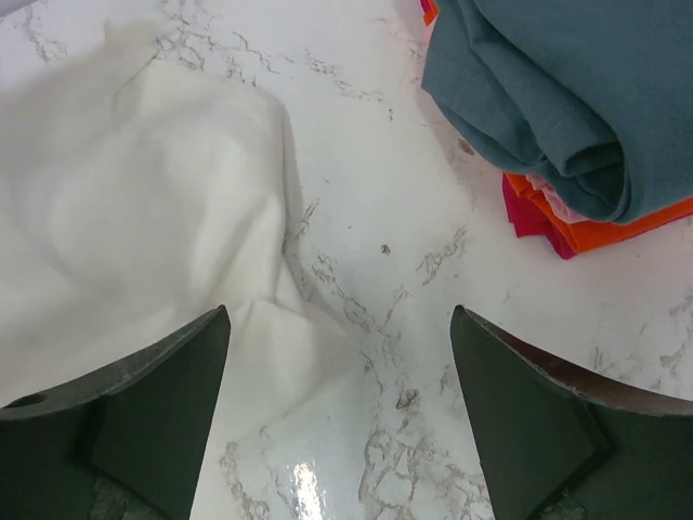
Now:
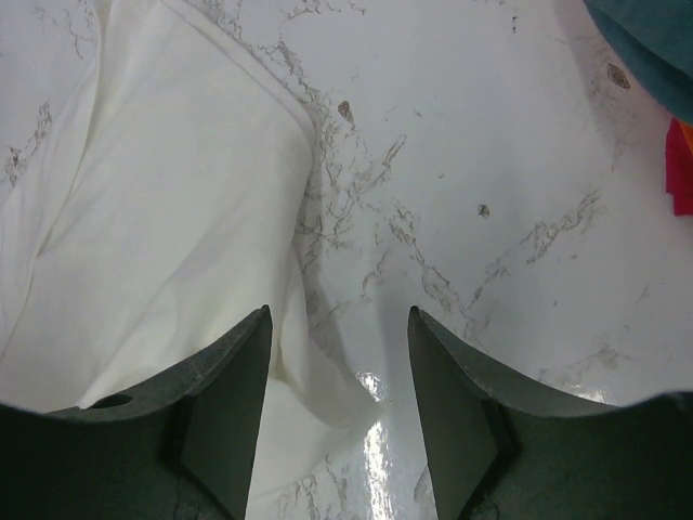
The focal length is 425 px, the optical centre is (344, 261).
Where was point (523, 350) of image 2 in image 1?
[430, 353]
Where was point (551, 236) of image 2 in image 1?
[438, 263]
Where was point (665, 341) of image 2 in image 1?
[527, 328]
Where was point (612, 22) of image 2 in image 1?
[451, 110]
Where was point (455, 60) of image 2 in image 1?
[350, 140]
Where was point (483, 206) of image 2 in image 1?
[385, 246]
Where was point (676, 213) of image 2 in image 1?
[518, 236]
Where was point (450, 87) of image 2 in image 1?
[349, 160]
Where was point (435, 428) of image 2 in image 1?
on the gripper
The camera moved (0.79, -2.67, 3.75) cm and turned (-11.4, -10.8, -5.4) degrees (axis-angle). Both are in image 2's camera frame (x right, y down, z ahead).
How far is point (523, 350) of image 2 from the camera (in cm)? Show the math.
Same point in image 1: (430, 353)
Lens distortion: small
Corrected for the turn = (430, 353) rotated by (11.4, 10.8, 5.4) degrees = (509, 281)
Disparity in y = 281 − 350 = -69 px
Pixels from centre = 281 − 261 = 20 px
Depth = (focal length × move down − pixels from centre × move ahead) ÷ disparity = (425 × (-2.67) − 20 × 3.75) ÷ (-69) = (-1134.75 − 75) ÷ (-69) = -1209.75 ÷ (-69) = 17.5 cm
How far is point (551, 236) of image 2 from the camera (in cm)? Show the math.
Same point in image 1: (438, 263)
Lens distortion: small
Corrected for the turn = (438, 263) rotated by (11.4, 10.8, 5.4) degrees = (533, 188)
Disparity in y = 188 − 236 = -48 px
Pixels from centre = 188 − 261 = -73 px
Depth = (focal length × move down − pixels from centre × move ahead) ÷ disparity = (425 × (-2.67) − (-73) × 3.75) ÷ (-48) = (-1134.75 − (-273.75)) ÷ (-48) = -861 ÷ (-48) = 17.9 cm
